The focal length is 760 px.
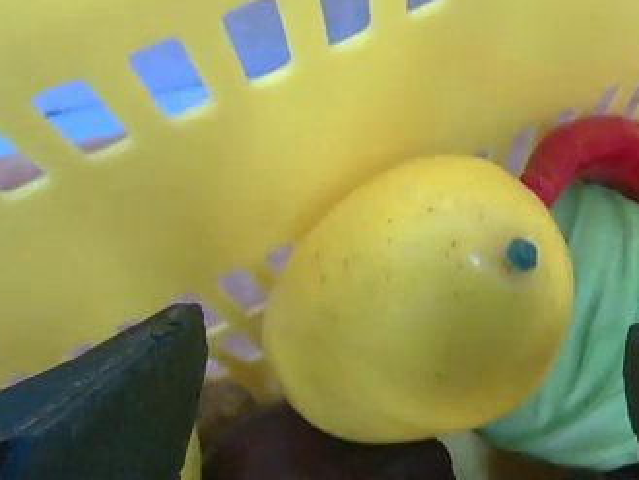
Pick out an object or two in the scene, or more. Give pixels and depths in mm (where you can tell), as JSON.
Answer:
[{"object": "green cabbage", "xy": [618, 329]}, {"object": "yellow oval fruit", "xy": [414, 292], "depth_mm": 168}]

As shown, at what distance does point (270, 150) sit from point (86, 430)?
0.076 meters

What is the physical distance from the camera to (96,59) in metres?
0.117

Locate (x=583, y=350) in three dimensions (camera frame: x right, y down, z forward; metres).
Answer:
(0.075, 0.031, 0.207)

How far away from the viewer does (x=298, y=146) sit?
165 millimetres

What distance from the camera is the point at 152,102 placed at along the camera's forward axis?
0.132 metres

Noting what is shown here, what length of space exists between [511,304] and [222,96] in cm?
7.7

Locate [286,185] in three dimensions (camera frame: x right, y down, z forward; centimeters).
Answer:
(-0.7, -1.3, 17.9)

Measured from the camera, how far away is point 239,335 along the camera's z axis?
0.254 meters

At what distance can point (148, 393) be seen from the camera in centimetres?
12.4

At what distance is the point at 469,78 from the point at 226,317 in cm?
10.6

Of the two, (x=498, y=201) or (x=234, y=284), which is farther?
(x=234, y=284)

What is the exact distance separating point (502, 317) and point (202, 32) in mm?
90

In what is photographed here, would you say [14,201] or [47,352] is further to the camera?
[47,352]

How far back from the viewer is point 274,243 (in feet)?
0.672

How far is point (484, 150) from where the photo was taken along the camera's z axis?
21.0cm

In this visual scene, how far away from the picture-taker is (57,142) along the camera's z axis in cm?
13.1

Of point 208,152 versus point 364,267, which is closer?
point 208,152
